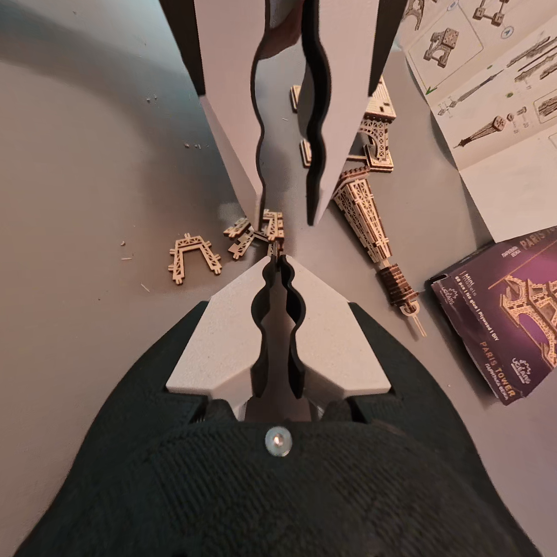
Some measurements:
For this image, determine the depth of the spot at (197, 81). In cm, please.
Roughly 8.9 centimetres.
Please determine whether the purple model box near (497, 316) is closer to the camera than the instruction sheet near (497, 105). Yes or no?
Yes
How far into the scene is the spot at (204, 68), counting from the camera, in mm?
I'd say 87 millimetres.
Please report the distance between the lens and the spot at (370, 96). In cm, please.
Depth: 10.5 centimetres.
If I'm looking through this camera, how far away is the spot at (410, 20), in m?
Estimated at 0.257 metres.
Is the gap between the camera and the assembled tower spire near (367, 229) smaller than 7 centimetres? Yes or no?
No
